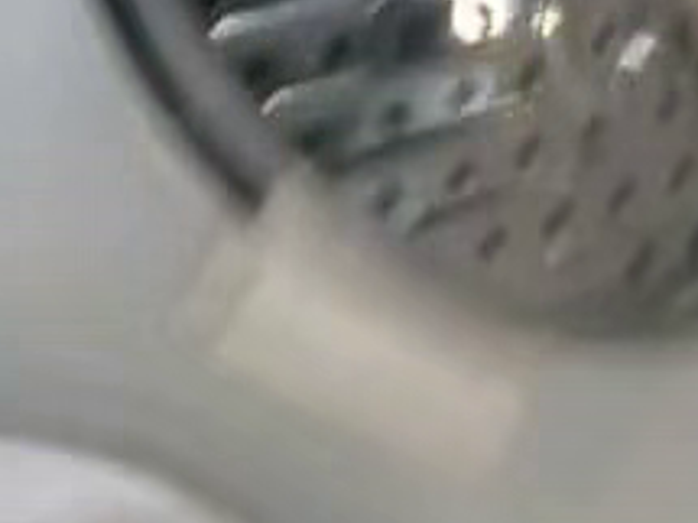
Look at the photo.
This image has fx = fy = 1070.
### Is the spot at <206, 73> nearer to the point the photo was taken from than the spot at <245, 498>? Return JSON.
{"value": true}

